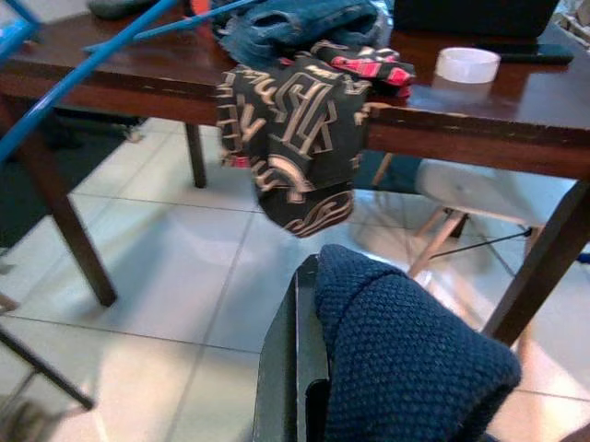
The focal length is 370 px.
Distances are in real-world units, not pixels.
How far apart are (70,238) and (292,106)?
2.368 feet

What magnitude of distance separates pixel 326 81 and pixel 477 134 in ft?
0.650

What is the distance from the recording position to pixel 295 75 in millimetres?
477

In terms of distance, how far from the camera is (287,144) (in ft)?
1.570

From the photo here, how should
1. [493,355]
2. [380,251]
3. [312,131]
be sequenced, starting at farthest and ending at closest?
1. [380,251]
2. [312,131]
3. [493,355]

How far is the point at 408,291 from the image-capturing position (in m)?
0.072

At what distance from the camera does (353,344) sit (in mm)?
65

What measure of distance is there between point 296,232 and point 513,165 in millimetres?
310

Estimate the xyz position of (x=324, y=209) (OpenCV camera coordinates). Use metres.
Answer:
(0.044, -0.010, 0.547)

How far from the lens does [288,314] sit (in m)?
0.083

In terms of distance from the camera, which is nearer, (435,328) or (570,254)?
(435,328)

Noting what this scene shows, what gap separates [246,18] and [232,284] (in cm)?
78.7

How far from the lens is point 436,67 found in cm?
56.9

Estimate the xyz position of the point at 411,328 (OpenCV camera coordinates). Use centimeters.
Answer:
(2.0, 2.0, 6.5)

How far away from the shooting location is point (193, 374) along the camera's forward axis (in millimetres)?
930

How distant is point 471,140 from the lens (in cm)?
46.0

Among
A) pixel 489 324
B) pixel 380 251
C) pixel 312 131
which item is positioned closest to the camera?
pixel 312 131

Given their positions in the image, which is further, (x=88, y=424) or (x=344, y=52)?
(x=88, y=424)

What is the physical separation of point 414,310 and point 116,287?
3.984ft

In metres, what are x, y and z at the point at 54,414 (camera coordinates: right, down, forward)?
(-0.558, 0.462, 0.855)

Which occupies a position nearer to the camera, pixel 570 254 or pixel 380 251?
pixel 570 254

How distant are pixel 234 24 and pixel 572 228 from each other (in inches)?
23.11

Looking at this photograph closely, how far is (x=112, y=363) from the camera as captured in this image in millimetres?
947
